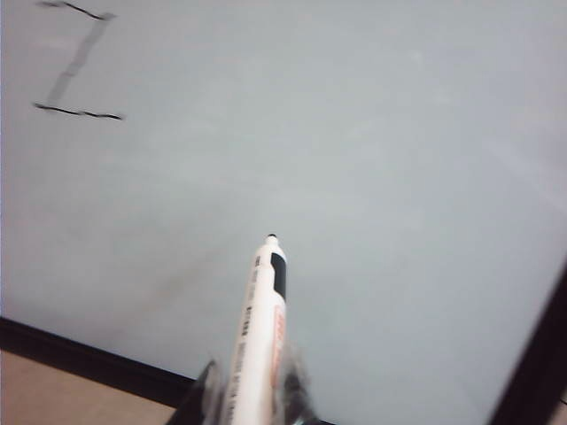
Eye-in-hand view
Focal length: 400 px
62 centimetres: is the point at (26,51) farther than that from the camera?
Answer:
no
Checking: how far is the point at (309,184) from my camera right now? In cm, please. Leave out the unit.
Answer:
32.1
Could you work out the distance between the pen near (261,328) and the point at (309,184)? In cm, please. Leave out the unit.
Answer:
21.7
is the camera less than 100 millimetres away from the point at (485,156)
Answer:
no
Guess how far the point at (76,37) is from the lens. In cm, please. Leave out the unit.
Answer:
33.5
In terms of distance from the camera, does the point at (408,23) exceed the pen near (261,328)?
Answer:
yes
